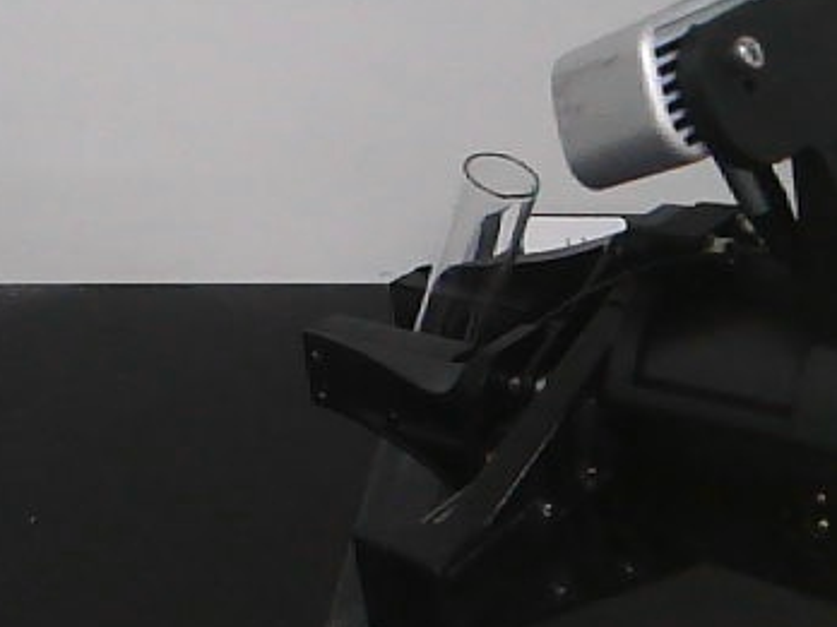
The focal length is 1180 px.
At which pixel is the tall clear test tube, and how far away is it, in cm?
(508, 183), 96.7 cm
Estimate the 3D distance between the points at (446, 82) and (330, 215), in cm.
14.7
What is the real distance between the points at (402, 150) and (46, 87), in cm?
28.8
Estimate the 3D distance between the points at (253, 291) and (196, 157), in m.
0.129
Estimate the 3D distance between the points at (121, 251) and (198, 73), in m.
0.173
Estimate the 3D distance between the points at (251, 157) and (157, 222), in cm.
10.0
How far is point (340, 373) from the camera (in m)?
0.288
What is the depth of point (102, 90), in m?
0.935
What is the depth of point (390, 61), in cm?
92.4
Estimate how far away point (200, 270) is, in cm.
100.4
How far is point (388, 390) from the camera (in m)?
0.277
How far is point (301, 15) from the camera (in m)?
0.911
